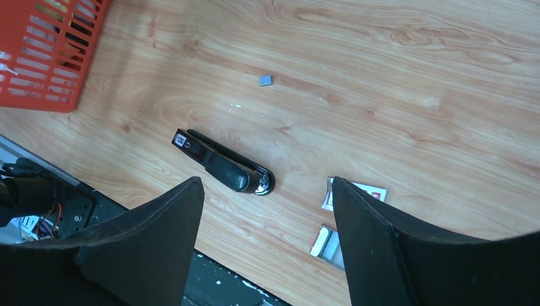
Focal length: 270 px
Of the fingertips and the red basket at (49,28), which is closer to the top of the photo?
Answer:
The red basket at (49,28) is nearer the top of the photo than the fingertips.
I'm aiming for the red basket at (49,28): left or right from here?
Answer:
Easy: left.
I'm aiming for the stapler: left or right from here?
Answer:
Easy: left.
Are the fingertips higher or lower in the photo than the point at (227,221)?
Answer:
In the photo, the fingertips appear higher than the point at (227,221).
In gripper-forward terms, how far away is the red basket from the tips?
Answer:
Estimated 31.0 centimetres.
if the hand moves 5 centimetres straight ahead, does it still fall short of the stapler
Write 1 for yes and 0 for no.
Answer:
1
